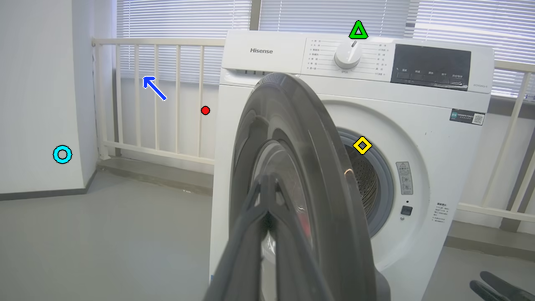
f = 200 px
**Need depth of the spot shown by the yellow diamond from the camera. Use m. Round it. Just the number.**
0.5

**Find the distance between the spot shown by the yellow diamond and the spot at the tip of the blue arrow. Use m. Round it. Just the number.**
1.6

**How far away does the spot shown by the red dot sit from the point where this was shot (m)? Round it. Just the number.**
1.4

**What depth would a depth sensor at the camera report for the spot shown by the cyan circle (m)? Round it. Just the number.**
1.3

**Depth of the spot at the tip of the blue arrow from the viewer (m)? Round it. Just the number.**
1.4

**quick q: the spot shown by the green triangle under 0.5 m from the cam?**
no

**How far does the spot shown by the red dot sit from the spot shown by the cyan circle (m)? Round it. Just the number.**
1.0

